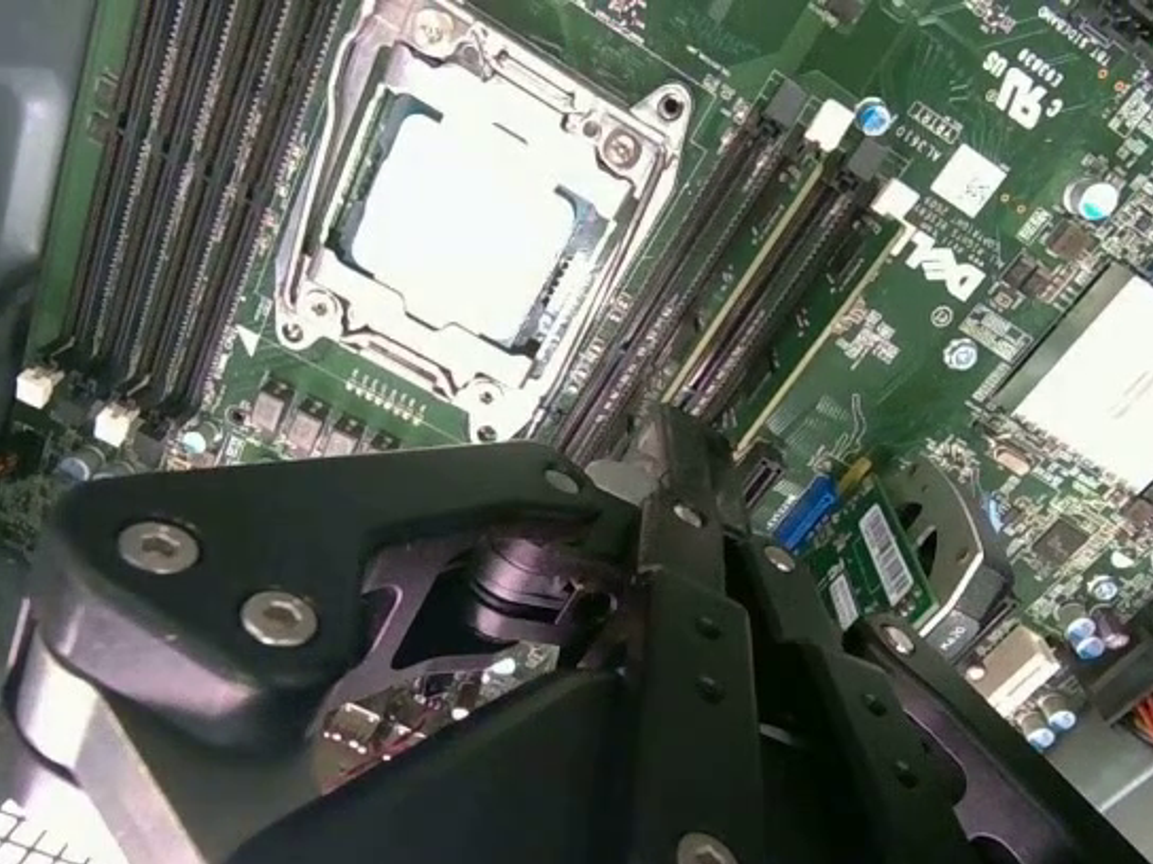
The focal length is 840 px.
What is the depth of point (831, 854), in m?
0.080
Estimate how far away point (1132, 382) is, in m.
0.200
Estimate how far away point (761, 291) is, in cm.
20.2
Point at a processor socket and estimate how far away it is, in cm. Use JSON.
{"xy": [484, 191], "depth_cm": 19.0}
